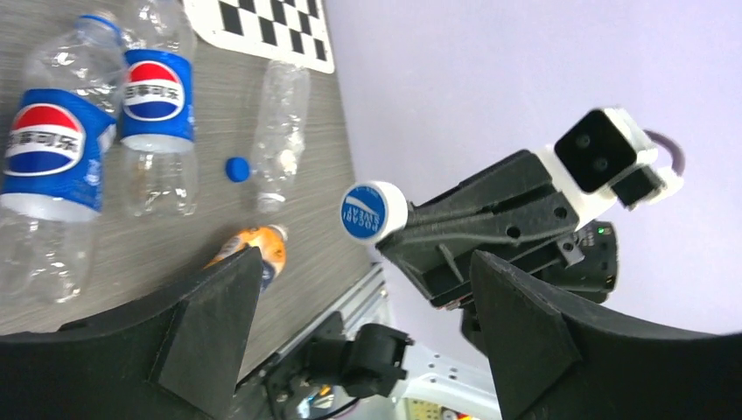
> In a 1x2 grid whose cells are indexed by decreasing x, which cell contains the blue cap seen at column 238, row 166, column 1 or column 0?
column 1
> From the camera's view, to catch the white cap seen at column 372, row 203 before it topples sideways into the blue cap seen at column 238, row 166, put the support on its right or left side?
left
